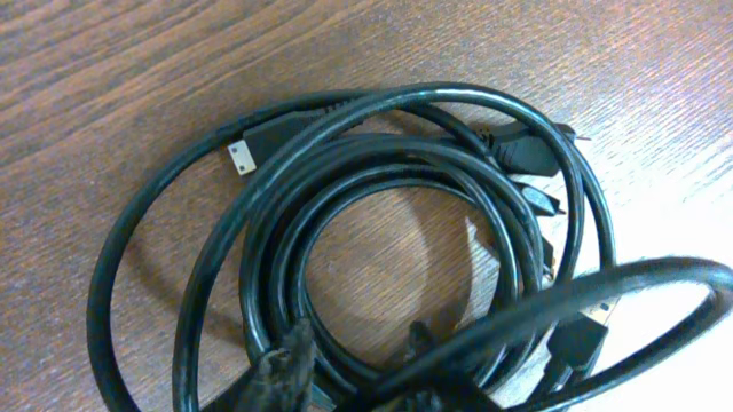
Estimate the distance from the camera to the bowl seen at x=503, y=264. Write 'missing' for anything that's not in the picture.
missing
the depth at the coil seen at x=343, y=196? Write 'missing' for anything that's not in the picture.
128 mm.
